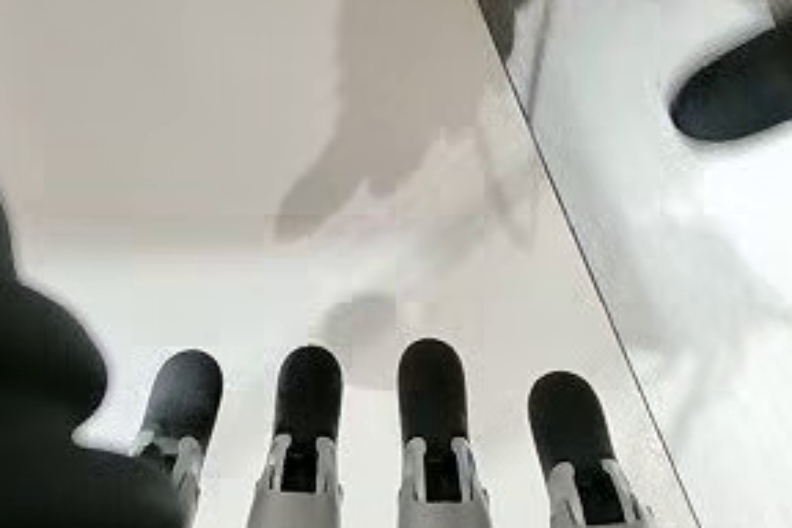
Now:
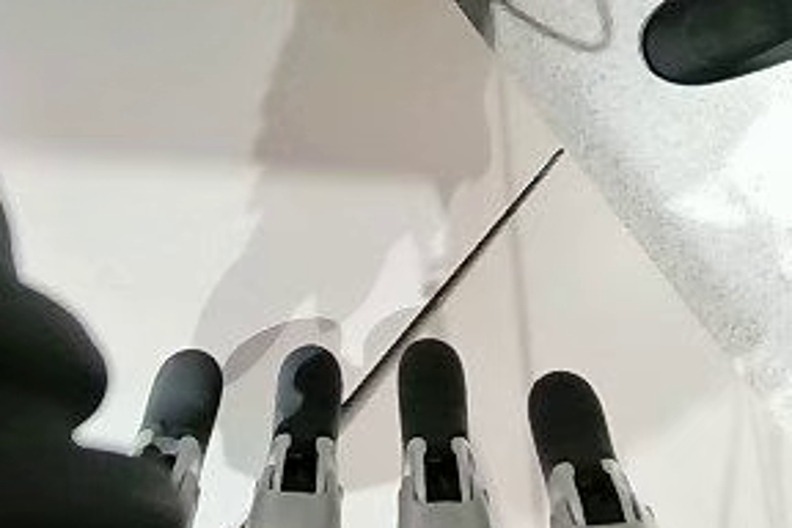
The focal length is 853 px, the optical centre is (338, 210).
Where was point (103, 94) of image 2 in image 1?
[37, 67]
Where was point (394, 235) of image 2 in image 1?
[327, 250]
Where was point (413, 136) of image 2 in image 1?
[382, 142]
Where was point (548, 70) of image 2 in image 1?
[551, 84]
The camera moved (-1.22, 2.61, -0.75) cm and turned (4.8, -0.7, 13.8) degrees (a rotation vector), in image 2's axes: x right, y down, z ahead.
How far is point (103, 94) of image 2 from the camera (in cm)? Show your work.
Match in image 1: (37, 67)
Lens distortion: small
With the camera's turn undone = (37, 67) rotated by (-4.8, 0.7, -13.8) degrees = (34, 213)
Shift in y = 213 - 94 = 119 px
Pixels from centre = 213 - 210 = 3 px
Depth = (focal length * move down - pixels from centre * move ahead) / shift = (853 * 2.61 - 3 * (-0.75)) / 119 = (2226.33 - (-2.25)) / 119 = 2228.58 / 119 = 18.7 cm
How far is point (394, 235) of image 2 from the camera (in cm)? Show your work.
Match in image 1: (327, 250)
Lens distortion: small
With the camera's turn undone = (327, 250) rotated by (-4.8, 0.7, -13.8) degrees = (356, 322)
Shift in y = 322 - 235 = 87 px
Pixels from centre = 322 - 210 = 112 px
Depth = (focal length * move down - pixels from centre * move ahead) / shift = (853 * 2.61 - 112 * (-0.75)) / 87 = (2226.33 - (-84)) / 87 = 2310.33 / 87 = 26.6 cm
